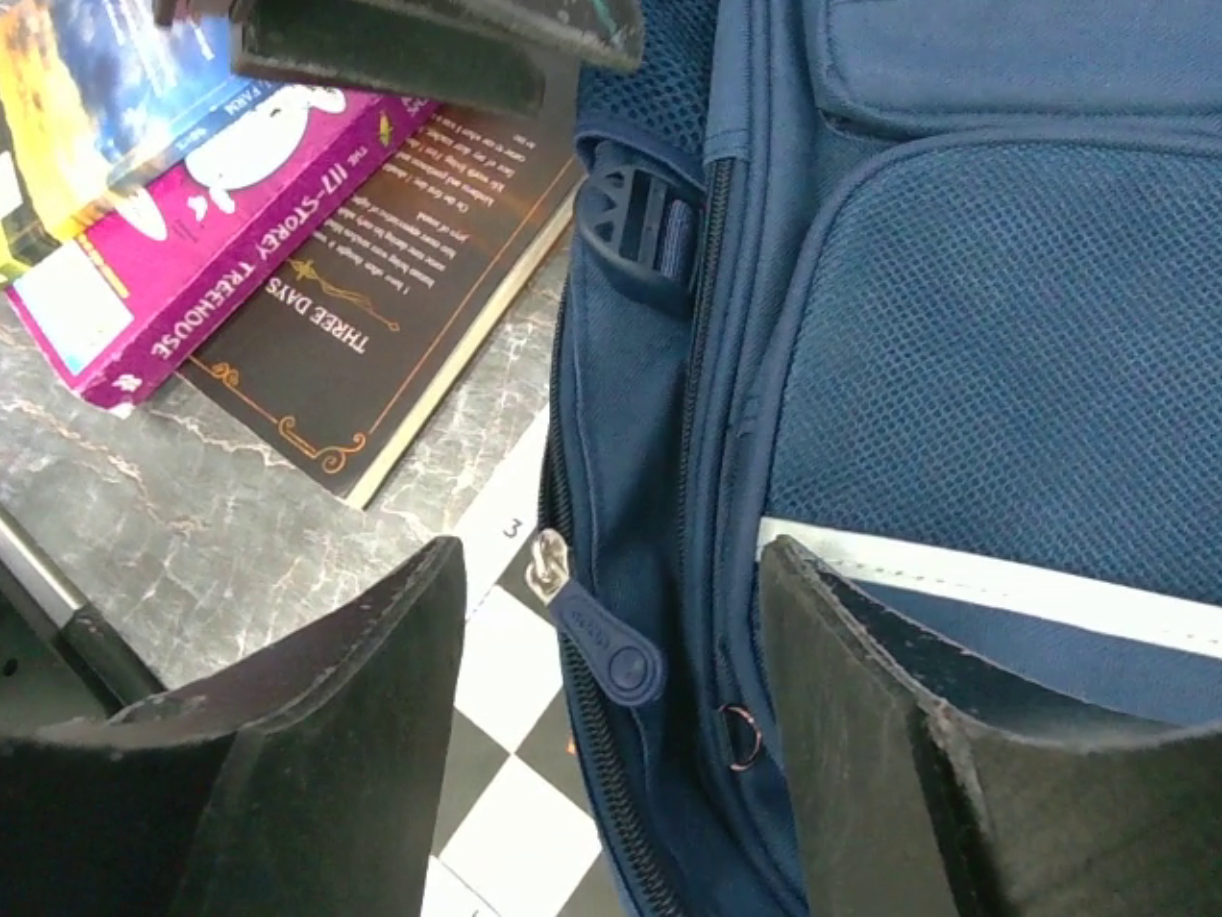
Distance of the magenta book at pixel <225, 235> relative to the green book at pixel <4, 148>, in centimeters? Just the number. 11.7
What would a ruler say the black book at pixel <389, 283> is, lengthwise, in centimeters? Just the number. 16.8
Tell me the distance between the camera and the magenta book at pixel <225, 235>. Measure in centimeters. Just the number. 28.5
